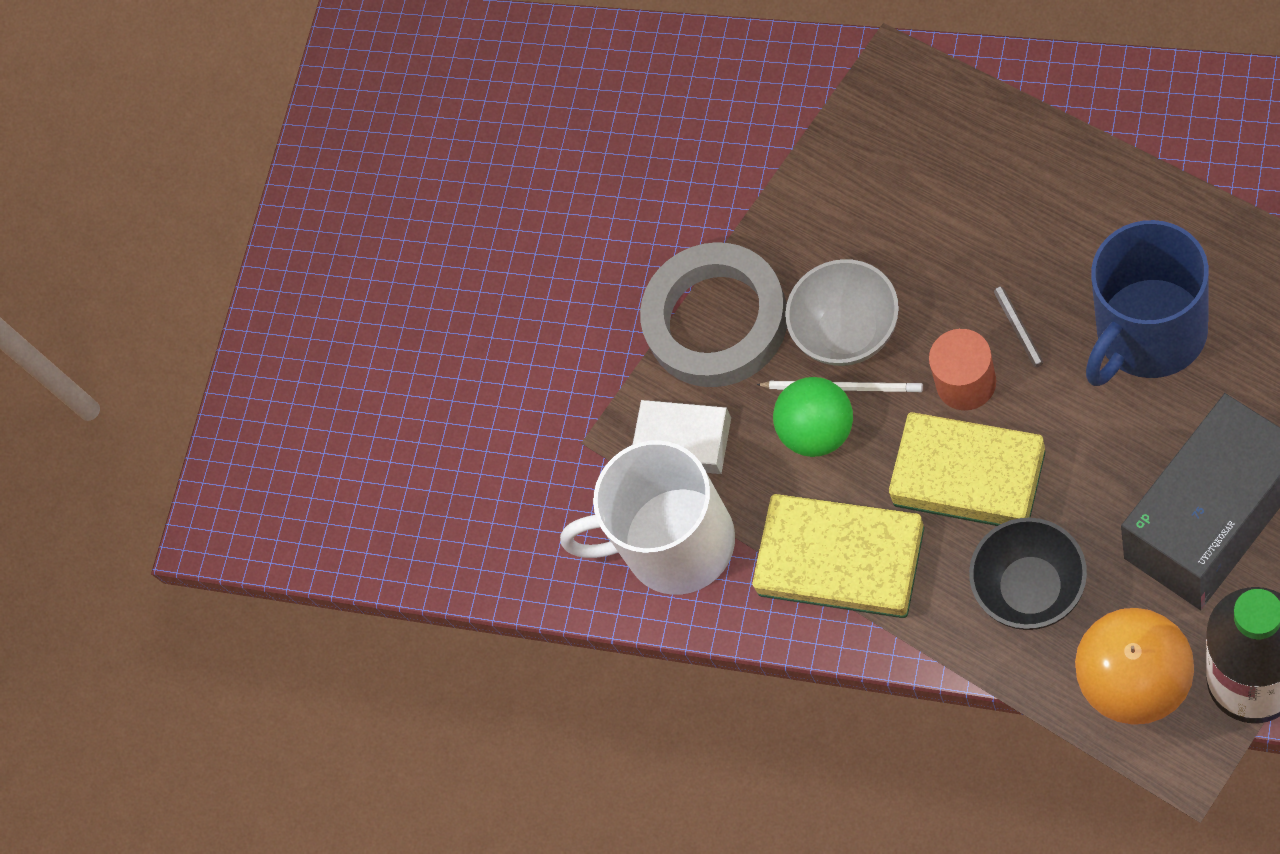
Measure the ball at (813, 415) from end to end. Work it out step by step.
True size ≈ 5.9 cm
Edge pixels: (813, 377), (813, 456)
Size in the image = 456 − 377 = 79 px
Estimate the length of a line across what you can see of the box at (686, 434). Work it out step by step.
True size ≈ 7.2 cm
Edge pixels: (636, 425), (726, 441)
Size in the image = √((726 − 636)² + (441 − 425)²) = 91 px
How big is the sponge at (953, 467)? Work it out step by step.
True size ≈ 10.5 cm
Edge pixels: (897, 457), (1037, 484)
Size in the image = √((1037 − 897)² + (484 − 457)²) = 143 px
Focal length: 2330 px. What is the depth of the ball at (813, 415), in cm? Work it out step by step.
Depth = focal length × true size / size in the image = 2330 × 5.9 / 79 = 174.0 cm
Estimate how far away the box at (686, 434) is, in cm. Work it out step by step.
Depth = focal length × true size / size in the image = 2330 × 7.2 / 91 = 184.4 cm
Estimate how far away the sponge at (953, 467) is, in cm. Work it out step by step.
Depth = focal length × true size / size in the image = 2330 × 10.5 / 143 = 171.1 cm
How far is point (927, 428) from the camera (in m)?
1.735
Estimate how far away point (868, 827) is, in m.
2.539
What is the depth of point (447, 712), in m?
2.695
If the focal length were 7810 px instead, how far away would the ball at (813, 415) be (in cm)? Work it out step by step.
Depth = focal length × true size / size in the image = 7810 × 5.9 / 79 = 583.3 cm
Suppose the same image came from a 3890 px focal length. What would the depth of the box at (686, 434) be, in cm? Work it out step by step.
Depth = focal length × true size / size in the image = 3890 × 7.2 / 91 = 307.8 cm
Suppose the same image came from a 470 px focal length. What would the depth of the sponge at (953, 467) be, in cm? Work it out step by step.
Depth = focal length × true size / size in the image = 470 × 10.5 / 143 = 34.5 cm
